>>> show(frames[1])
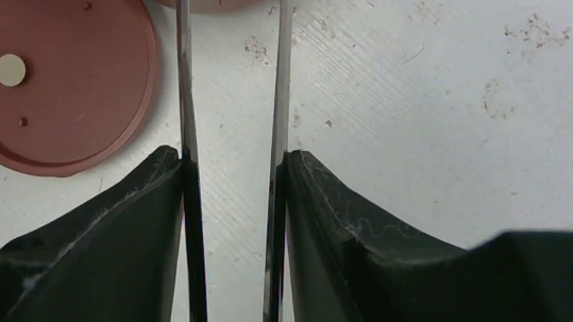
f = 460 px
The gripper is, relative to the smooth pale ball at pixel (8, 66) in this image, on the right.
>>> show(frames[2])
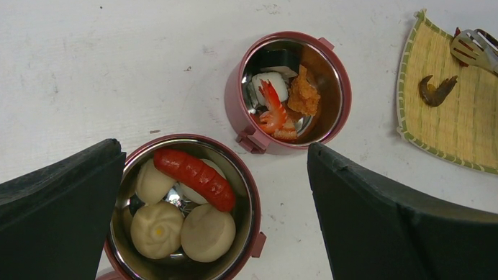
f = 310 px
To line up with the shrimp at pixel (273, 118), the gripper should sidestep right.
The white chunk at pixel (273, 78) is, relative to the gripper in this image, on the right.
